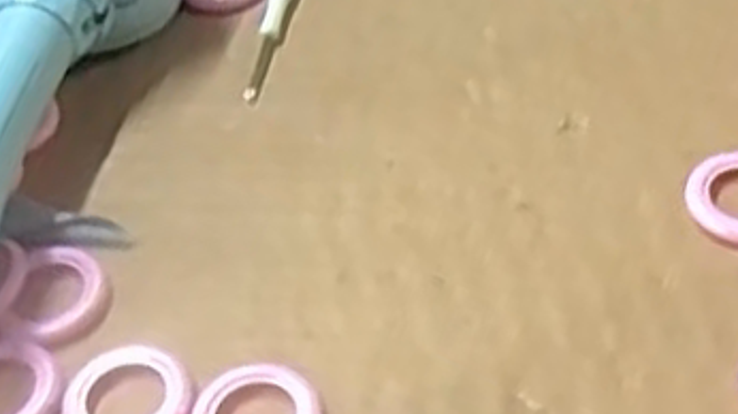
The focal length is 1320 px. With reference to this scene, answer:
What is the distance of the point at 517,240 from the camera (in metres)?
0.425

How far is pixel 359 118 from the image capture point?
0.471m

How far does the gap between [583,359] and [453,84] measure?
5.16 inches

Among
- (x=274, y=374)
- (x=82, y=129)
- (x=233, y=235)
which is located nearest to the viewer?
(x=274, y=374)

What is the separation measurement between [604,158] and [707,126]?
38mm

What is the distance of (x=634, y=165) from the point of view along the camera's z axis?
1.444ft

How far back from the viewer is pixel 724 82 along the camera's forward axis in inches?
18.28

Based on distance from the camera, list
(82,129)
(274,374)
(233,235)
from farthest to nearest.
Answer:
(82,129) → (233,235) → (274,374)

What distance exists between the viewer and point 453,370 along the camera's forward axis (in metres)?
0.393

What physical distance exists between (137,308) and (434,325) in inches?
3.64

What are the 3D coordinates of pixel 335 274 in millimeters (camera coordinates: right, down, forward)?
(-10, 21, 422)

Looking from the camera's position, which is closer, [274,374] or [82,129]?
[274,374]

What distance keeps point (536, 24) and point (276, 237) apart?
13.9cm

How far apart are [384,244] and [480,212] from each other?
34 millimetres

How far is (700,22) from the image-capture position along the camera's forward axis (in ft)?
1.606

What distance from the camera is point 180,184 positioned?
45.8 cm

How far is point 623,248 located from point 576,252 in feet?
0.049

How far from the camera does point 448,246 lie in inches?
16.82

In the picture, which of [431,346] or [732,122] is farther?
[732,122]

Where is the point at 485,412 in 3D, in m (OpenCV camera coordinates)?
(0.034, 0.060, 0.382)

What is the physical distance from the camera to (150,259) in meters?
0.432

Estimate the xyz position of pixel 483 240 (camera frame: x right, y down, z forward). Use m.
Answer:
(0.037, 0.011, 0.427)

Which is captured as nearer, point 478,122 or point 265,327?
point 265,327
